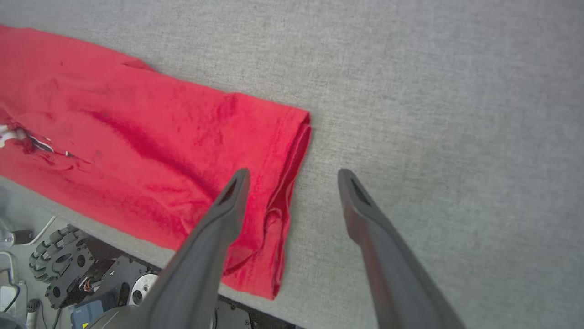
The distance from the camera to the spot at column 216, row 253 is 0.070 m.
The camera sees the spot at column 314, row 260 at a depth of 0.150 m.
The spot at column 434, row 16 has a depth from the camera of 0.136 m.
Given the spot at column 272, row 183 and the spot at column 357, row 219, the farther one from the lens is the spot at column 272, row 183.
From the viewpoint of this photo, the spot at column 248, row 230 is 0.146 m away.
